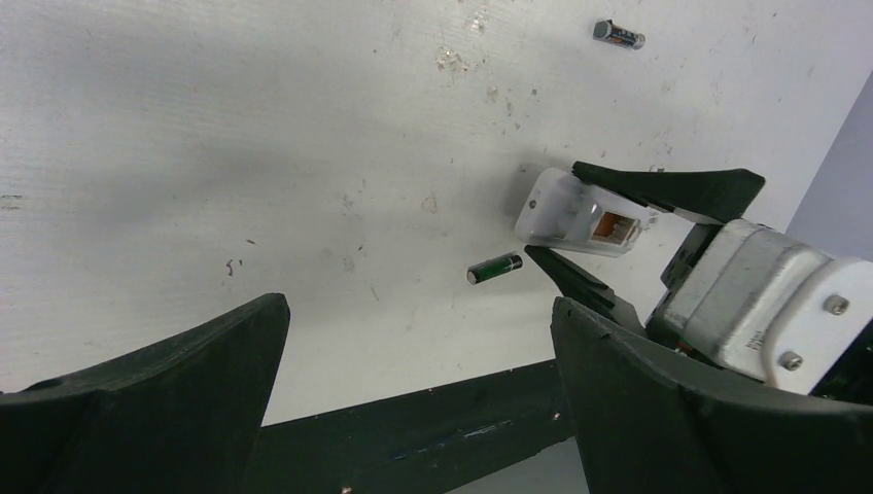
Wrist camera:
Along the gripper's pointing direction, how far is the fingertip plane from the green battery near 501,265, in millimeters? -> 112 millimeters
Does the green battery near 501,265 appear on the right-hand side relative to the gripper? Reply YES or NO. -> YES
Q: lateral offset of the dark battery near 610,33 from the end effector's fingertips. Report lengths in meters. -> Right by 0.114 meters
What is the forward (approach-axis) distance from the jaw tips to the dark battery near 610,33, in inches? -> 7.9 inches
